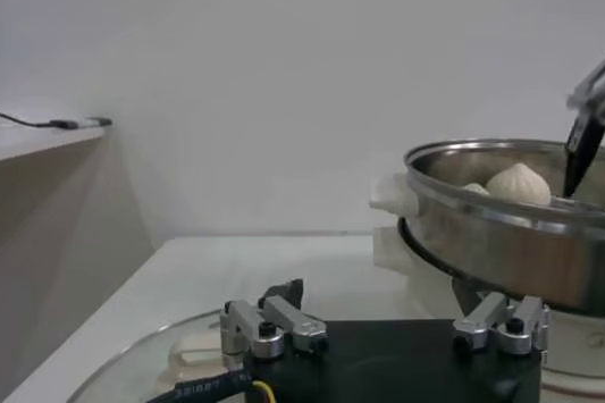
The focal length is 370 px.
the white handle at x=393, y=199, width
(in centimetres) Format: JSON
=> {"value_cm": 4.1}
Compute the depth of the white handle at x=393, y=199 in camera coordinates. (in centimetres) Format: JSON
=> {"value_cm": 34.1}
